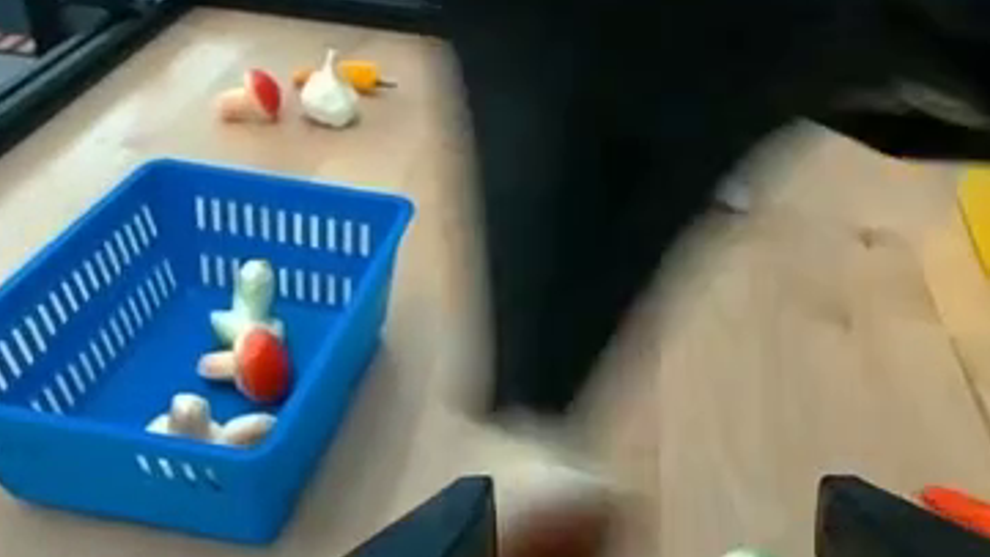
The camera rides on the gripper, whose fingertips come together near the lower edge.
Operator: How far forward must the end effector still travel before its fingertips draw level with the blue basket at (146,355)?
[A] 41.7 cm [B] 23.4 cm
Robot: [B]
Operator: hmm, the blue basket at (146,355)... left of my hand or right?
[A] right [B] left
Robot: [B]
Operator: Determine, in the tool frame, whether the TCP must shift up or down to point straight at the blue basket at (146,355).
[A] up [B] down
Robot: [B]
